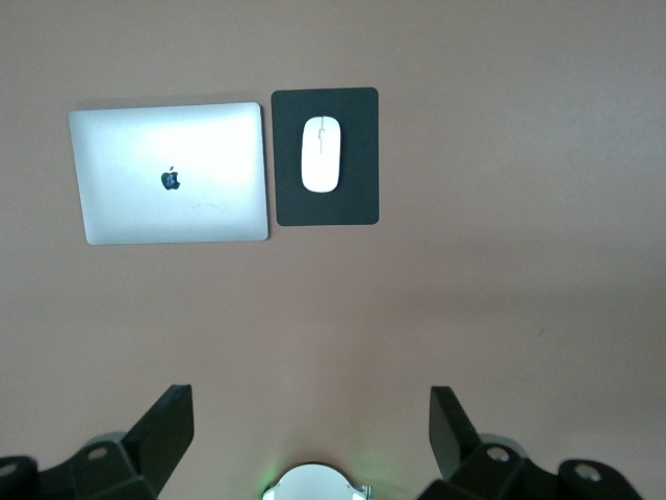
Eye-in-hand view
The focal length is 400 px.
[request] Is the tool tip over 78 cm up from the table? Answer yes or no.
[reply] No.
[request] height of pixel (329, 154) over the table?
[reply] 2.2 cm.
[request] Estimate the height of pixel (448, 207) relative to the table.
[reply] 0.0 cm.
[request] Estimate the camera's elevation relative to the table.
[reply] 64.6 cm.
